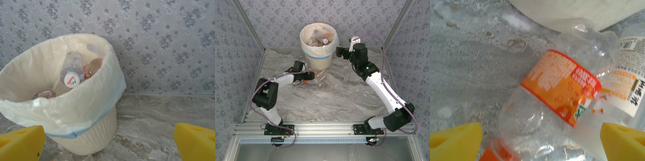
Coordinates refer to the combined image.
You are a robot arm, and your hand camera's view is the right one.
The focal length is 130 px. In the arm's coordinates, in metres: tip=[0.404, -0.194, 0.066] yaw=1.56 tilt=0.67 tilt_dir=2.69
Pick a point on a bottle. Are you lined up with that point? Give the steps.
Bottle: at (561, 87)
Going straight down, the gripper lands at: (536, 127)
Gap right in the image ≈ 0.015 m
Gap up in the image ≈ 0.030 m
Image right, in the arm's axes = (cos(yaw), sin(yaw)) = (cos(1.56), sin(1.56)) = (0.011, 1.000)
Image up, in the arm's axes = (-sin(yaw), cos(yaw)) = (-1.000, 0.011)
Move = gap right × image right + gap up × image up = 0.015 × (0.011, 1.000) + 0.030 × (-1.000, 0.011) = (-0.030, 0.015) m
Goal = tip + move = (0.404, -0.194) + (-0.030, 0.015) = (0.374, -0.179) m
Length of the move = √((-0.030)² + 0.015²) = 0.034 m
Lined up (within 0.02 m)? 0.034 ≥ 0.02, so no
